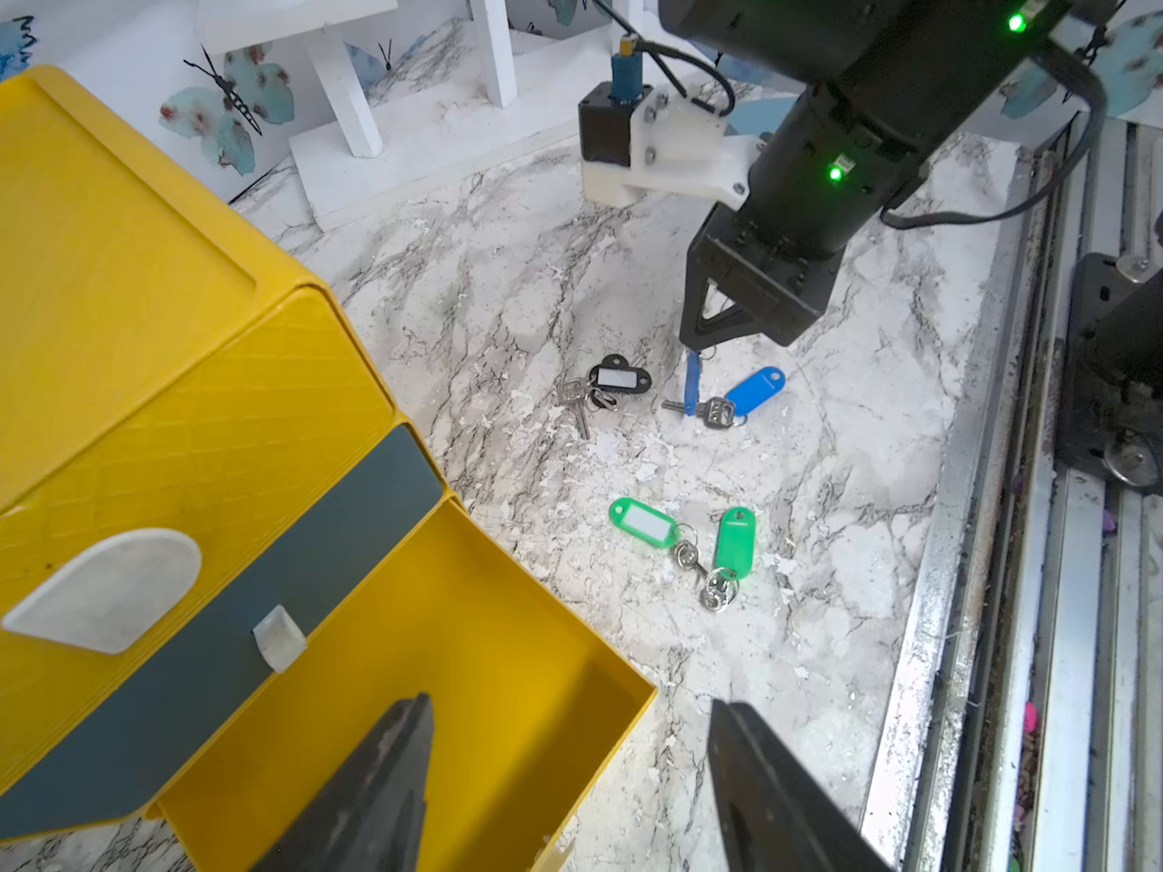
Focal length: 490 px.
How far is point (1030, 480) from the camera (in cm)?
32.5
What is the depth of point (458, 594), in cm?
31.7
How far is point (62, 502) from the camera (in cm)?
12.2
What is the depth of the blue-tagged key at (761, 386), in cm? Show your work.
True span ≈ 4.1 cm
Opposite edges: (734, 405), (782, 372)
Span in pixels = √((782 − 734)² + (405 − 372)²) = 58 px
Distance = focal length × true span / span in pixels = 490 × 4.1 / 58 = 34.6 cm
